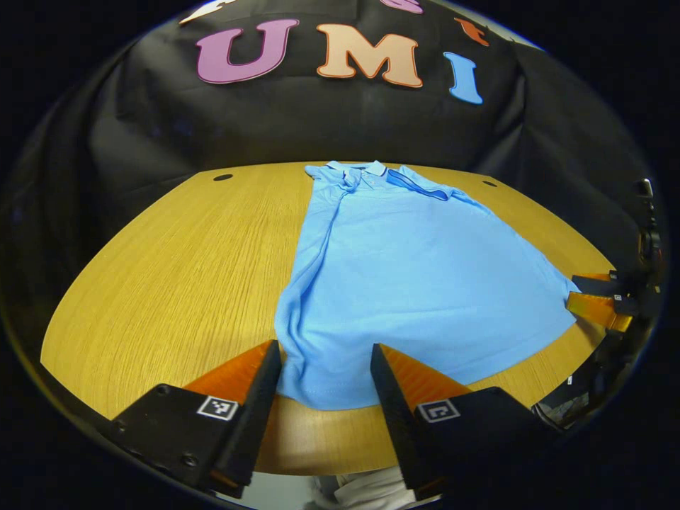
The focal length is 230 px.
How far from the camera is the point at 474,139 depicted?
62.5 centimetres

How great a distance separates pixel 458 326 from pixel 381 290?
0.08 metres

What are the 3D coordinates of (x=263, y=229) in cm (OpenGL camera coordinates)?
(-10.1, 3.8, -28.7)

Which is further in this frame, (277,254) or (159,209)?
(159,209)

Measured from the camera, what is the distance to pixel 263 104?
1.602 ft

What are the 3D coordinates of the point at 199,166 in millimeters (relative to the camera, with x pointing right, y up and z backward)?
(-448, 328, -577)

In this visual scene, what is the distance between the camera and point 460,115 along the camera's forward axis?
563mm

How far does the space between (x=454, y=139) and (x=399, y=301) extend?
76.7cm

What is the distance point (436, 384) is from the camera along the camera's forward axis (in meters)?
0.09

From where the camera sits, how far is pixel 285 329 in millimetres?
154

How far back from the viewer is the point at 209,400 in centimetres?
6.0

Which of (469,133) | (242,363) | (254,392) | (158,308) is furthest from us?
(469,133)

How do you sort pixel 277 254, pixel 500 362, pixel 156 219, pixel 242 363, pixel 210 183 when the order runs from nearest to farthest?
pixel 242 363 < pixel 500 362 < pixel 277 254 < pixel 156 219 < pixel 210 183

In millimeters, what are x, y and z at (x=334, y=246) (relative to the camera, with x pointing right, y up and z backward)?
(-6, 11, -255)

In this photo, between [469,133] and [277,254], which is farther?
[469,133]

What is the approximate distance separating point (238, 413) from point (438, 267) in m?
0.23

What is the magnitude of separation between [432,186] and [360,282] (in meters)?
0.36

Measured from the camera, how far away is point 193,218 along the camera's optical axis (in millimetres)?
315

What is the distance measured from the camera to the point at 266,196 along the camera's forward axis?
38.6cm

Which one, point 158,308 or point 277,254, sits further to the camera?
point 277,254

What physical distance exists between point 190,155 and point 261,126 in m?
0.25

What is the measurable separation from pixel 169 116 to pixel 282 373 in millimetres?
806

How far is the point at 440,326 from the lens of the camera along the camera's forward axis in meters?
0.17
